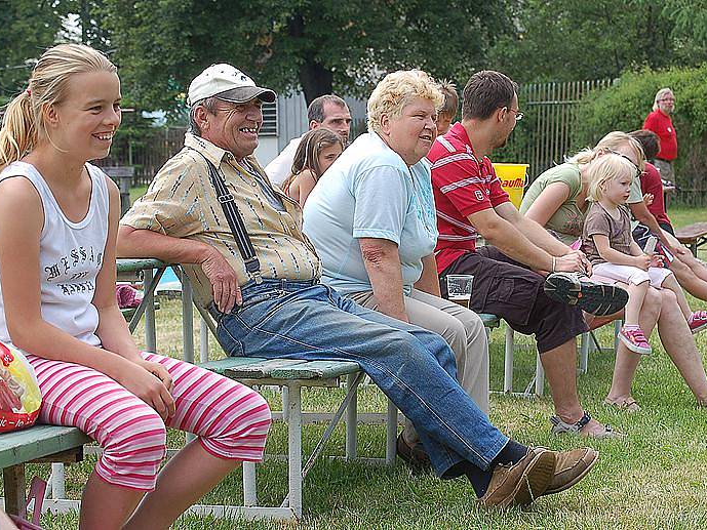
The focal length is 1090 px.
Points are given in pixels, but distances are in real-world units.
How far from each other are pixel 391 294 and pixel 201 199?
83cm

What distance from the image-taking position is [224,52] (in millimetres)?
23185

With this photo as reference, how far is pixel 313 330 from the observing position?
3522 millimetres

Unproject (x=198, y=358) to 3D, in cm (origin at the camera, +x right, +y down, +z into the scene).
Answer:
(-97, 58, 681)

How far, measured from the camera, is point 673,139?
14722 mm

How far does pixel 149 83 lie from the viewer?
2390 centimetres

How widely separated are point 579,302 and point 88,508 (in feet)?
8.21

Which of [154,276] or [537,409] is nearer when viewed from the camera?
[154,276]

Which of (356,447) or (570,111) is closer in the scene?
(356,447)

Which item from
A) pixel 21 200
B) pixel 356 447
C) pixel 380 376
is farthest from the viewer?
pixel 356 447

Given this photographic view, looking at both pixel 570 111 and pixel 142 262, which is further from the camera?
pixel 570 111

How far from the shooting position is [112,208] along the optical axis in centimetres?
295

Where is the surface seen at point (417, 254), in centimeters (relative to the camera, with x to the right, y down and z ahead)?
(24, -4, 418)

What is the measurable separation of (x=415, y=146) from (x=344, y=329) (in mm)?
914

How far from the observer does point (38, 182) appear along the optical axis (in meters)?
2.69

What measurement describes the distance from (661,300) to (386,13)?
18.6 metres

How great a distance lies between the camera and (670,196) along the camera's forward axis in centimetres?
1982

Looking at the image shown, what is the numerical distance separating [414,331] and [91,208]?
1.33m

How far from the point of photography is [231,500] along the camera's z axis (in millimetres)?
3734

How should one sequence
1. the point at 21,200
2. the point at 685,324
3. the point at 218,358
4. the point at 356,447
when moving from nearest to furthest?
1. the point at 21,200
2. the point at 356,447
3. the point at 685,324
4. the point at 218,358

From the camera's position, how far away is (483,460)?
344 cm

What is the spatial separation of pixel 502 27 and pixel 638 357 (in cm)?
2018

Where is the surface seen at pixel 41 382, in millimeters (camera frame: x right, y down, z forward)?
(-754, 285, 2642)
